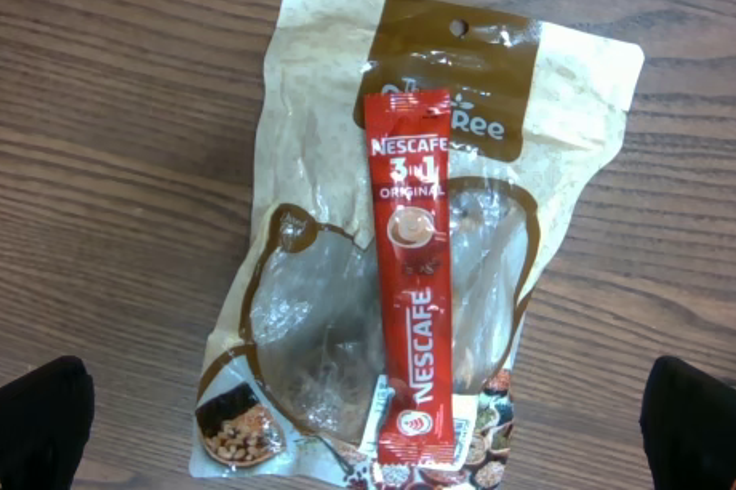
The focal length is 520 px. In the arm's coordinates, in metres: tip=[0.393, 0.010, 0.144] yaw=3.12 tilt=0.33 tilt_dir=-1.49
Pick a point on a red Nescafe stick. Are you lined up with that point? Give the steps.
Red Nescafe stick: pixel (405, 116)
Going straight down, the gripper lands at: (366, 246)
Error right in the image: about 0.015 m
Error up in the image: about 0.053 m
Image right, in the arm's axes = (cos(yaw), sin(yaw)) = (cos(3.12), sin(3.12)) = (-1.000, 0.022)
Image up, in the arm's axes = (-sin(yaw), cos(yaw)) = (-0.022, -1.000)
Move = error right * image right + error up * image up = 0.015 * (-1.000, 0.022) + 0.053 * (-0.022, -1.000) = (-0.016, -0.053) m
Target = tip + move = (0.393, 0.010) + (-0.016, -0.053) = (0.377, -0.043) m
Length of the move = sqrt((-0.016)^2 + (-0.053)^2) = 0.055 m
Lined up (within 0.02 m)? 0.055 >= 0.02, so no
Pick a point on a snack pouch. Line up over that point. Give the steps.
Snack pouch: pixel (295, 393)
Going straight down, the gripper lands at: (366, 246)
Error right in the image: about -0.031 m
Error up in the image: about -0.066 m
Image right, in the arm's axes = (cos(yaw), sin(yaw)) = (cos(3.12), sin(3.12)) = (-1.000, 0.022)
Image up, in the arm's axes = (-sin(yaw), cos(yaw)) = (-0.022, -1.000)
Move = error right * image right + error up * image up = -0.031 * (-1.000, 0.022) + (-0.066) * (-0.022, -1.000) = (0.032, 0.065) m
Target = tip + move = (0.393, 0.010) + (0.032, 0.065) = (0.425, 0.075) m
Length of the move = sqrt(0.032^2 + 0.065^2) = 0.072 m
Lined up already (within 0.02 m)? 0.072 >= 0.02, so no
